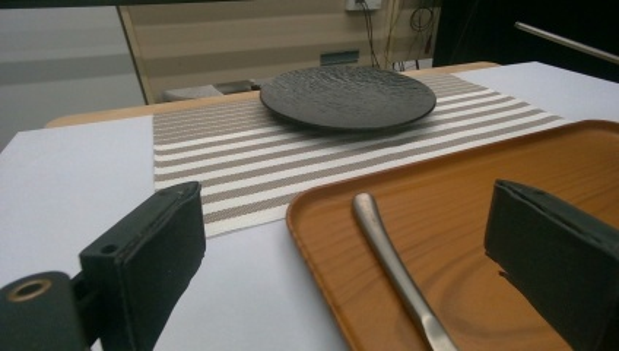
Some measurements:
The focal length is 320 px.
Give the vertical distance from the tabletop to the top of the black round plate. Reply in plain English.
Its top is 24 mm up.
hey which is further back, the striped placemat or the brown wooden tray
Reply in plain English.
The striped placemat sits farther back.
